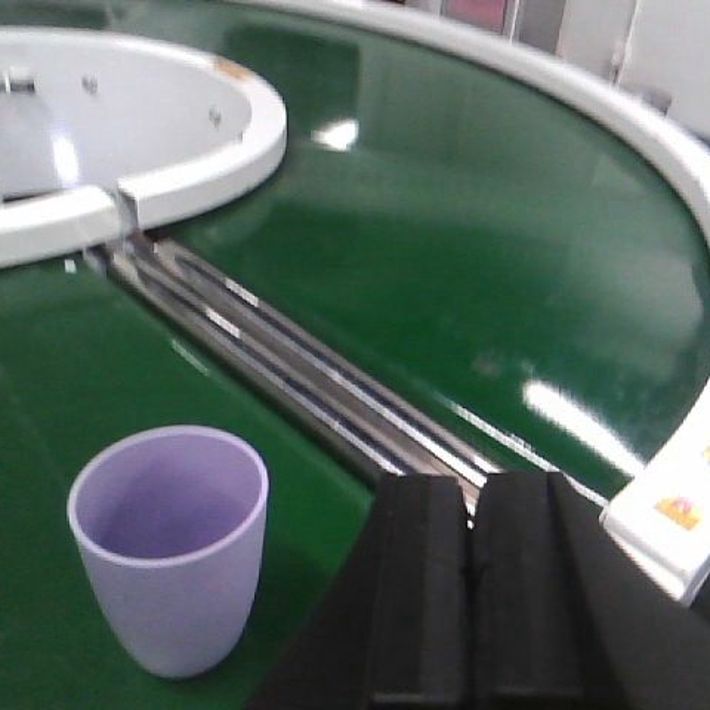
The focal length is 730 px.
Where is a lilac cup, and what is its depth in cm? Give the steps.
Pixel: (169, 540)
Edge pixels: (167, 426), (167, 678)
Apparent span = 678 − 426 = 252 px
Actual span ≈ 11.4 cm
Depth = focal length × actual span / apparent span = 730 × 11.4 / 252 = 33.0 cm
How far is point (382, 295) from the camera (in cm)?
63.3
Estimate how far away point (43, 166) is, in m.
1.05
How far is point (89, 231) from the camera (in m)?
0.62
